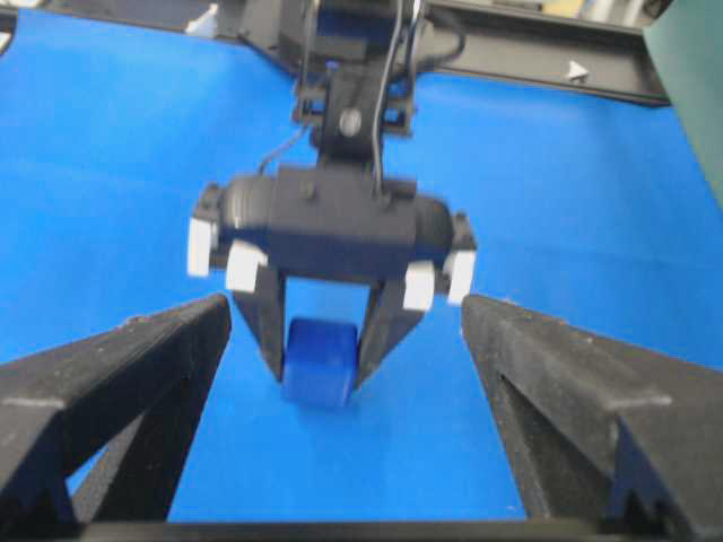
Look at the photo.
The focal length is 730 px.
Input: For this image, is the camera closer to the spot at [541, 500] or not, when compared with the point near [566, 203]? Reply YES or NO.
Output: YES
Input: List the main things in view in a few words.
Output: Robot arm with gripper, small blue object, blue surface, dark rail
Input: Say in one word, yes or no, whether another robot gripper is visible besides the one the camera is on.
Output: Yes
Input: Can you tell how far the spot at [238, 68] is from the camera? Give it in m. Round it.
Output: 0.71
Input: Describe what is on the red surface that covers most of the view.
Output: The surface covering most of the view is blue, not red, and a dark robot gripper with a small blue object between its fingers is over it.
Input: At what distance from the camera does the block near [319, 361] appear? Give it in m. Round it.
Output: 0.38
